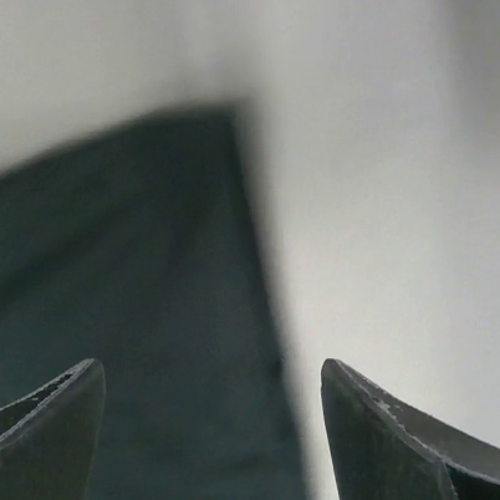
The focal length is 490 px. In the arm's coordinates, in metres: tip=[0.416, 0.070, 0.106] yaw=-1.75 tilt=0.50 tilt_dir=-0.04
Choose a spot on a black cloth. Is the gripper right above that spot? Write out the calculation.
Black cloth: at (108, 251)
Spot straight below the gripper: (228, 273)
Error right in the picture ≈ -0.059 m
Error up in the picture ≈ 0.010 m
Picture right, in the arm's axes = (cos(yaw), sin(yaw)) = (cos(-1.75), sin(-1.75)) = (-0.178, -0.984)
Picture up, in the arm's axes = (-sin(yaw), cos(yaw)) = (0.984, -0.178)
Move = error right × picture right + error up × picture up = -0.059 × (-0.178, -0.984) + 0.010 × (0.984, -0.178) = (0.020, 0.056) m
Goal = tip + move = (0.416, 0.070) + (0.020, 0.056) = (0.436, 0.126) m
Distance to move = √(0.020² + 0.056²) = 0.059 m
Lined up (within 0.02 m)? 0.059 ≥ 0.02, so no
